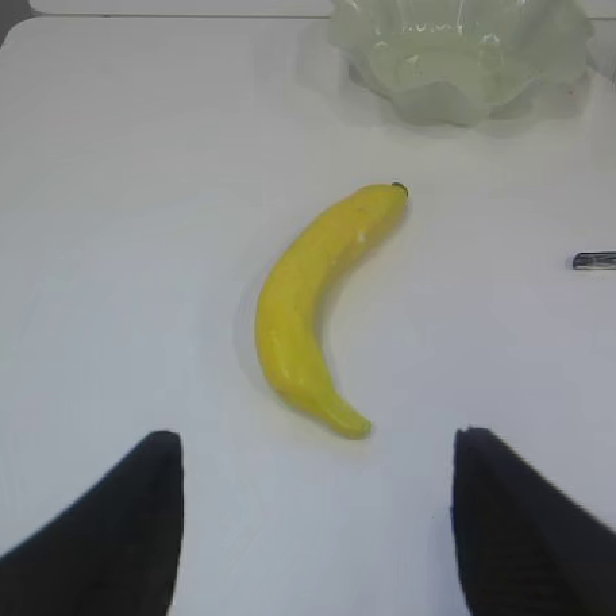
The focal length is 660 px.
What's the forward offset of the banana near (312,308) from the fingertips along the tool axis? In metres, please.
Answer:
0.270m
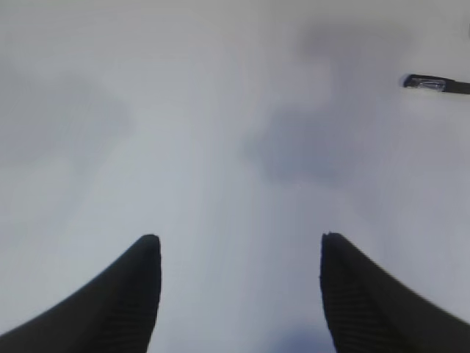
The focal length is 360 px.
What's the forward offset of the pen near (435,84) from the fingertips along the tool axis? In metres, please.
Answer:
0.239m
